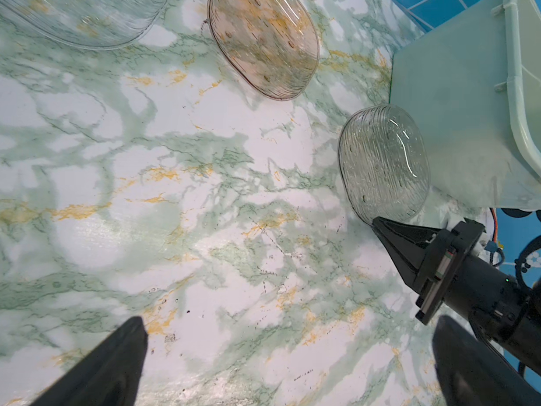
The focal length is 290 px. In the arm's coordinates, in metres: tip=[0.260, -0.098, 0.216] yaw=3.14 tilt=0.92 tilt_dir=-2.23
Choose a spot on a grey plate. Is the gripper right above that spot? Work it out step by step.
Grey plate: pixel (384, 164)
Spot straight below the gripper: (136, 272)
Error right in the image ≈ 0.358 m
Error up in the image ≈ 0.133 m
Image right, in the arm's axes = (cos(yaw), sin(yaw)) = (cos(3.14), sin(3.14)) = (-1.000, 0.002)
Image up, in the arm's axes = (-sin(yaw), cos(yaw)) = (-0.002, -1.000)
Move = error right × image right + error up × image up = 0.358 × (-1.000, 0.002) + 0.133 × (-0.002, -1.000) = (-0.358, -0.132) m
New position = tip + move = (0.260, -0.098) + (-0.358, -0.132) = (-0.098, -0.230) m
Length of the move = √((-0.358)² + (-0.132)²) = 0.382 m
Lined up (within 0.02 m)? 0.382 ≥ 0.02, so no
